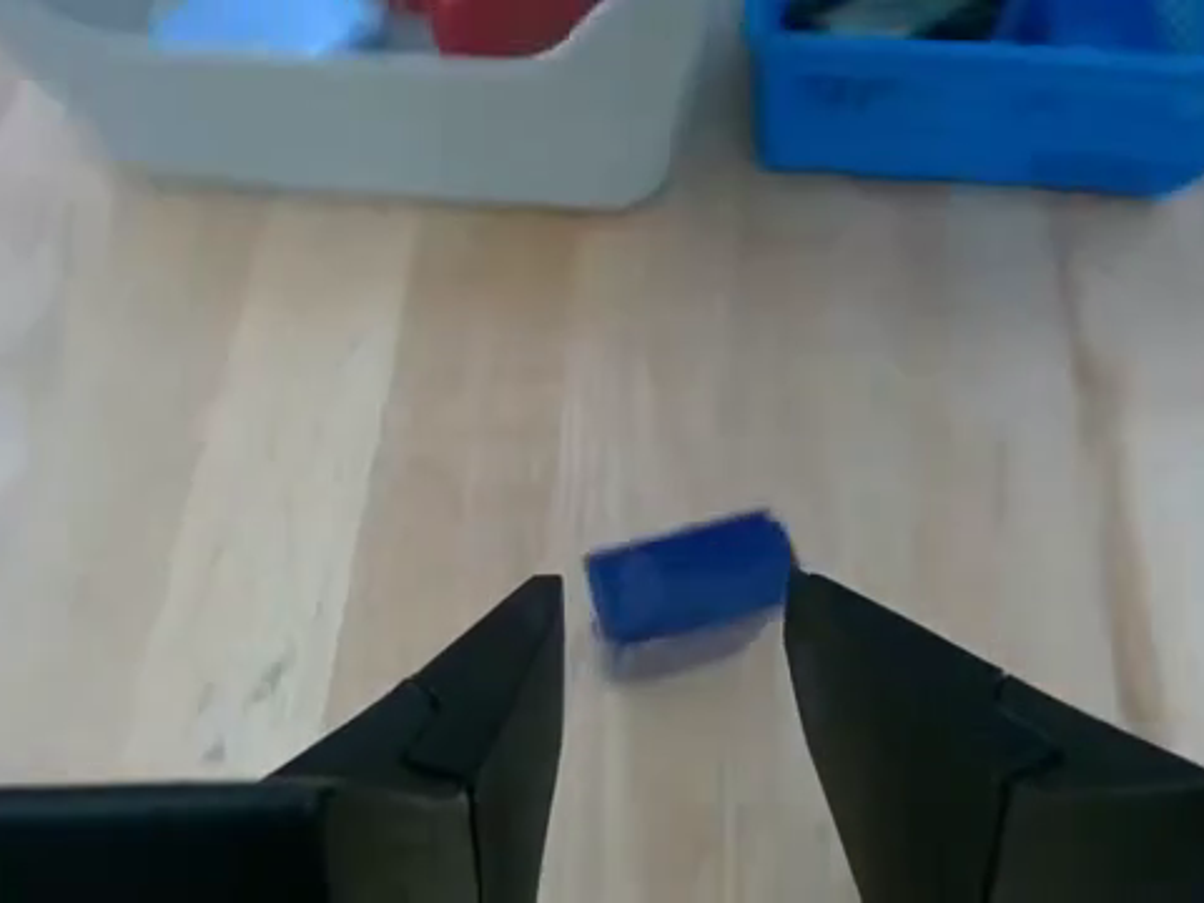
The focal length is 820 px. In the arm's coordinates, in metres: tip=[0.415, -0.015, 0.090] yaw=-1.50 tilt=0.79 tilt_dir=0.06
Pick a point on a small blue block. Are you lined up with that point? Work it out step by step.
Small blue block: pixel (688, 583)
Spot straight below the gripper: (652, 655)
Error right in the image ~ 0.006 m
Error up in the image ~ 0.011 m
Image right, in the arm's axes = (cos(yaw), sin(yaw)) = (cos(-1.50), sin(-1.50)) = (0.071, -0.997)
Image up, in the arm's axes = (-sin(yaw), cos(yaw)) = (0.997, 0.071)
Move = error right * image right + error up * image up = 0.006 * (0.071, -0.997) + 0.011 * (0.997, 0.071) = (0.011, -0.005) m
New position = tip + move = (0.415, -0.015) + (0.011, -0.005) = (0.426, -0.020) m
Distance to move = sqrt(0.011**2 + (-0.005)**2) = 0.012 m
Lined up (within 0.02 m)? 0.012 < 0.02, so yes
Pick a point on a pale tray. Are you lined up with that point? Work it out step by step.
Pale tray: pixel (364, 114)
Spot straight below the gripper: (652, 655)
Error right in the image ~ -0.068 m
Error up in the image ~ 0.134 m
Image right, in the arm's axes = (cos(yaw), sin(yaw)) = (cos(-1.50), sin(-1.50)) = (0.071, -0.997)
Image up, in the arm's axes = (-sin(yaw), cos(yaw)) = (0.997, 0.071)
Move = error right * image right + error up * image up = -0.068 * (0.071, -0.997) + 0.134 * (0.997, 0.071) = (0.129, 0.077) m
New position = tip + move = (0.415, -0.015) + (0.129, 0.077) = (0.544, 0.062) m
Distance to move = sqrt(0.129**2 + 0.077**2) = 0.150 m
Lined up (within 0.02 m)? 0.150 >= 0.02, so no
